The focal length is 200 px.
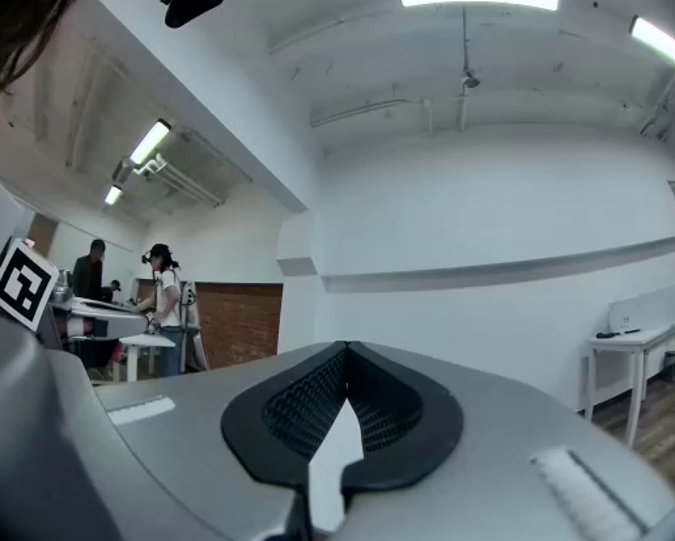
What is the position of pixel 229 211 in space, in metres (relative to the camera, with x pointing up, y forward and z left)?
(0.890, 2.805, 1.709)

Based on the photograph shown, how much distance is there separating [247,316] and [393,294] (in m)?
1.70

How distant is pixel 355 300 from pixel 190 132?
2817 mm

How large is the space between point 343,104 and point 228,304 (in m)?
2.83

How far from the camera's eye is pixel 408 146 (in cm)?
181.0

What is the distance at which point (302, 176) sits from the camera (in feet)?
5.84

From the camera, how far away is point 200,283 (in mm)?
2802

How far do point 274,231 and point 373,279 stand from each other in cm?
132.8

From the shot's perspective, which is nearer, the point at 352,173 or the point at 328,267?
the point at 328,267

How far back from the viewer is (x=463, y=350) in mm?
1368

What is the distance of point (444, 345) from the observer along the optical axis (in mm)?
1442

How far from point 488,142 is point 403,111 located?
959 millimetres

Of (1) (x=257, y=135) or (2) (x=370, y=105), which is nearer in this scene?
(1) (x=257, y=135)

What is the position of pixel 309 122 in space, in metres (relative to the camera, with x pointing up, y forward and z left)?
(1.661, 1.858, 0.339)

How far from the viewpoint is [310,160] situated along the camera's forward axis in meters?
1.92

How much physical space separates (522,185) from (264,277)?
9.152ft

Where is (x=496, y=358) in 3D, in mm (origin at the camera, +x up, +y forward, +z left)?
(-727, 1243, -1228)

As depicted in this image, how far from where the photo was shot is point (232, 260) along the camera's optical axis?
8.158 ft

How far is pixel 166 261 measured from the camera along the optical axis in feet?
5.08

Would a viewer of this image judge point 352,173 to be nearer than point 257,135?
No

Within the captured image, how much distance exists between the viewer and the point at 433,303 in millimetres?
1552
